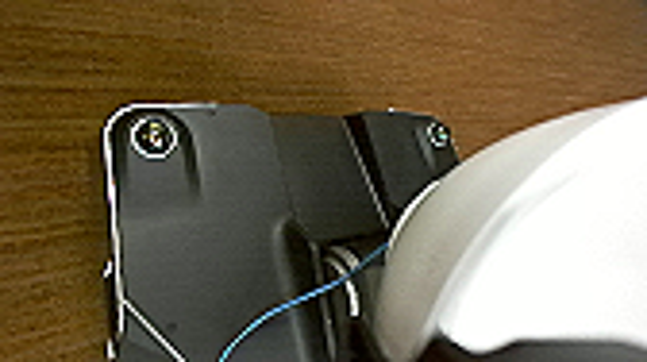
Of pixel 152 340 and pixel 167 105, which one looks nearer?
pixel 152 340

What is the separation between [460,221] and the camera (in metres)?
0.15

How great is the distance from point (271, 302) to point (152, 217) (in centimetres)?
17.9

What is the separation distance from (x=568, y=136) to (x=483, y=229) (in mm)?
54

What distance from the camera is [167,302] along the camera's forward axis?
396mm

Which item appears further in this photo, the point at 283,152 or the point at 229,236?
the point at 283,152

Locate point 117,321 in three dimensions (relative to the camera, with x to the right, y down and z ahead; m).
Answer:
(-0.227, 0.155, 0.384)

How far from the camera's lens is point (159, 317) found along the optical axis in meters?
0.39

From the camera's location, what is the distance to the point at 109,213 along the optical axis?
40.5 centimetres

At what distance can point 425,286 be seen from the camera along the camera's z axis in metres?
0.15

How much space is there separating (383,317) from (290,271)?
30.0 cm

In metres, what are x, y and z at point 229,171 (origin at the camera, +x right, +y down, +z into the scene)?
(-0.131, -0.013, 0.487)

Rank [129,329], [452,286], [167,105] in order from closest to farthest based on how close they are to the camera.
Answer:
[452,286] → [129,329] → [167,105]

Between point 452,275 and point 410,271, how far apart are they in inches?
0.96

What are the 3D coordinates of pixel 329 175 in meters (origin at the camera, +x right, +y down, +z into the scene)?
(0.010, -0.010, 0.618)

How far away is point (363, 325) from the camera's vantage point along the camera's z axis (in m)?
0.12

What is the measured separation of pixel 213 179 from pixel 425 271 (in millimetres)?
375

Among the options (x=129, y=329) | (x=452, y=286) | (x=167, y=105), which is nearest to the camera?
(x=452, y=286)

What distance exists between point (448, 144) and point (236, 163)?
464mm

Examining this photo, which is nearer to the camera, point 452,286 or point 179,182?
point 452,286

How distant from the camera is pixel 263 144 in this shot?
1.732 feet

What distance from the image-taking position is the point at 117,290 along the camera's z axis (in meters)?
0.38

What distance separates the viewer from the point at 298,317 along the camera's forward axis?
43.9cm
